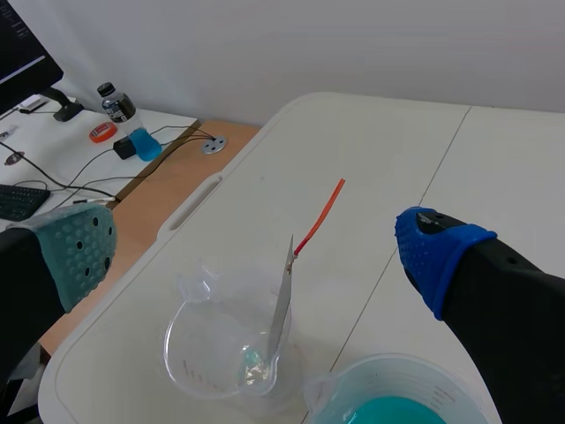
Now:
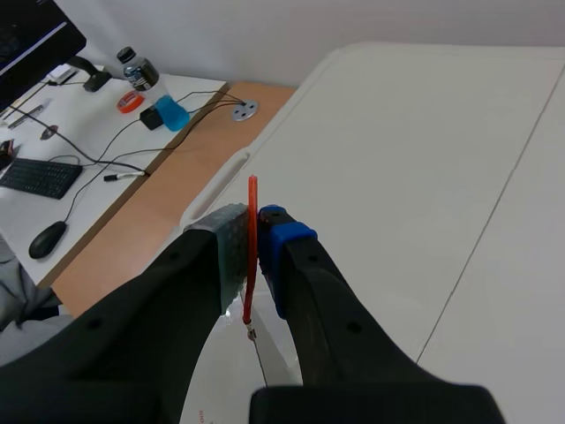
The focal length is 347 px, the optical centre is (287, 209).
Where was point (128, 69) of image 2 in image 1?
[106, 102]
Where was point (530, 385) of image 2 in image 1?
[431, 340]
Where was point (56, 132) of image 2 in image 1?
[23, 158]
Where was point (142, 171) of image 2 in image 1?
[113, 197]
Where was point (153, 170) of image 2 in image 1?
[123, 197]
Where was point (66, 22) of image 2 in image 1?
[45, 56]
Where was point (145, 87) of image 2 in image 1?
[122, 119]
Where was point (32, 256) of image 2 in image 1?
out of view
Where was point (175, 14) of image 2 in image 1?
[153, 56]
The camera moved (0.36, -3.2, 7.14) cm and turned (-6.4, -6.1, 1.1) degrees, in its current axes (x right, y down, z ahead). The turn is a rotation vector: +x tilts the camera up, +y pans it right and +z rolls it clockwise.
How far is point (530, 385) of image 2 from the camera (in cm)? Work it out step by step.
In image 1: (431, 340)
Lens distortion: small
With the camera's turn undone = (431, 340) rotated by (6.4, 6.1, -1.1) degrees = (473, 300)
Parallax in y = 300 - 385 = -85 px
Pixels from centre = 300 - 209 = 91 px
Depth = (focal length * move down - pixels from centre * move ahead) / parallax = (347 * (-3.2) - 91 * 7.14) / (-85) = (-1110.4 - 649.74) / (-85) = -1760.14 / (-85) = 20.7 cm
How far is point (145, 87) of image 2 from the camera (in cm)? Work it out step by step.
In image 1: (122, 119)
Lens distortion: small
With the camera's turn undone = (122, 119) rotated by (6.4, 6.1, -1.1) degrees = (158, 84)
Parallax in x = 158 - 145 = 13 px
Pixels from centre = 158 - 287 = -129 px
Depth = (focal length * move right - pixels from centre * move ahead) / parallax = (347 * 0.36 - (-129) * 7.14) / 13 = (124.92 - (-921.06)) / 13 = 1045.98 / 13 = 80.5 cm
